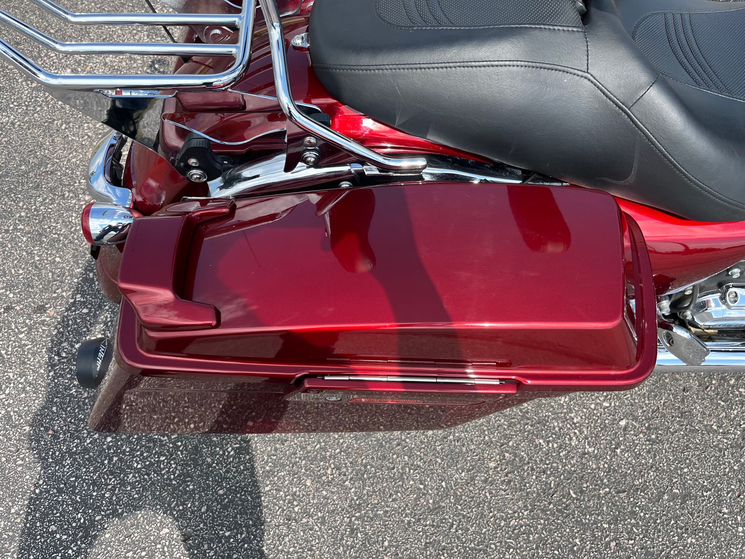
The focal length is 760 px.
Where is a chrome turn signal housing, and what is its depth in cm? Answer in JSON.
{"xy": [106, 223], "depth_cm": 94.3}
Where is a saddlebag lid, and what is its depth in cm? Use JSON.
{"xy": [393, 287], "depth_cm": 87.1}
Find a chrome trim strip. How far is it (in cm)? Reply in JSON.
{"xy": [414, 379], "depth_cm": 92.5}
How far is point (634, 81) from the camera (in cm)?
87.2
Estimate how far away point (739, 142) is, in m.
0.933
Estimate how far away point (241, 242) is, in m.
0.895
